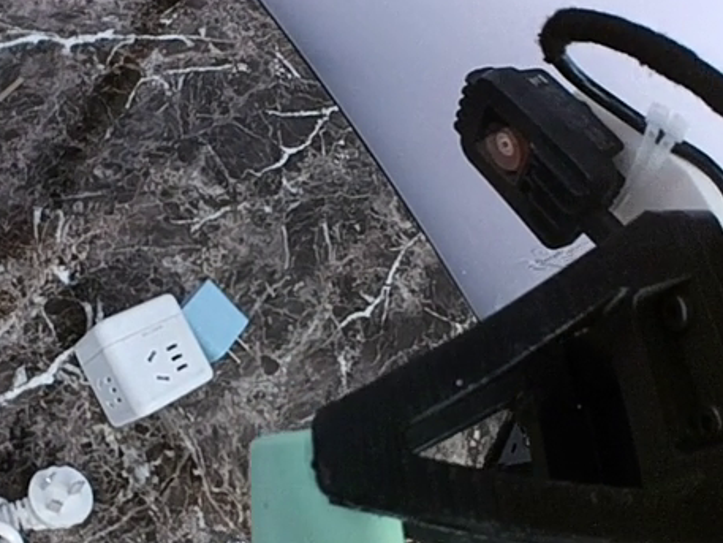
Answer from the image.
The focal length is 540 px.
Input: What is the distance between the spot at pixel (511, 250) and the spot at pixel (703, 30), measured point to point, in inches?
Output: ~14.0 inches
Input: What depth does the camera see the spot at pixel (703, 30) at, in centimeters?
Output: ~45.6 centimeters
